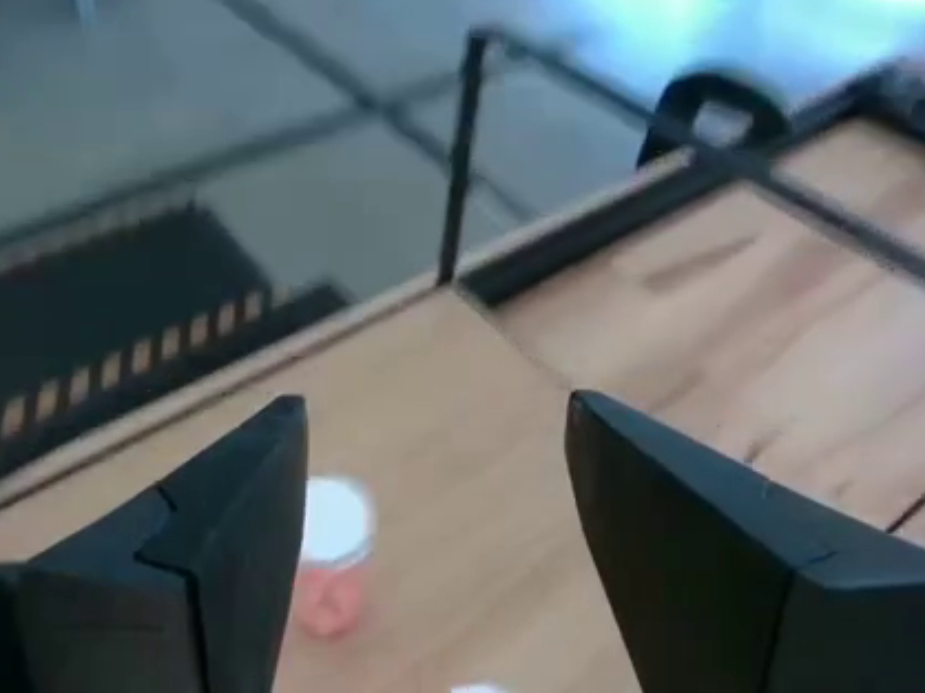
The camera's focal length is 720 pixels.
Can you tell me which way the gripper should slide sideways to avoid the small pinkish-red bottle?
right
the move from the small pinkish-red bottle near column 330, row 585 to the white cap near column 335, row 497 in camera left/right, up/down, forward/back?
0.1 cm right / 2.7 cm up / 0.2 cm back
